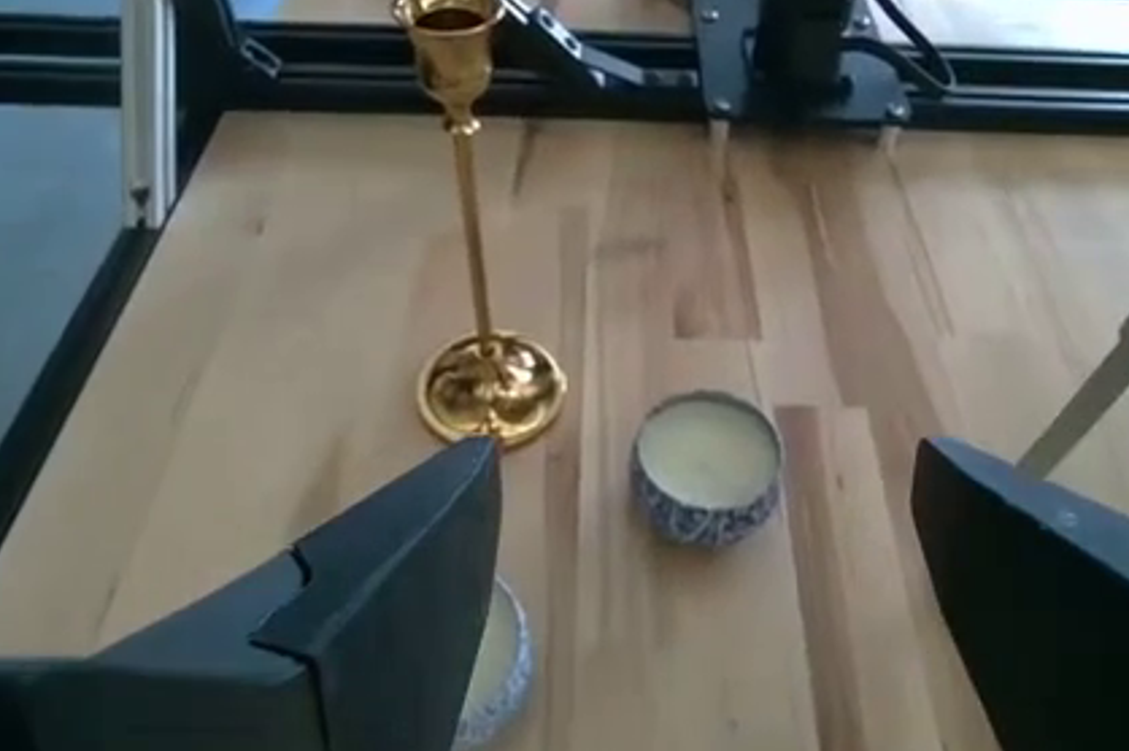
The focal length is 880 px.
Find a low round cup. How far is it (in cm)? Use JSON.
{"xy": [706, 452], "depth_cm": 35.0}
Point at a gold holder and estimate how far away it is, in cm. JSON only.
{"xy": [490, 390], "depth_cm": 38.8}
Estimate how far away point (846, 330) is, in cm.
43.9
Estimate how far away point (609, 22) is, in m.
0.613
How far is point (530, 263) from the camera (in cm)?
46.0
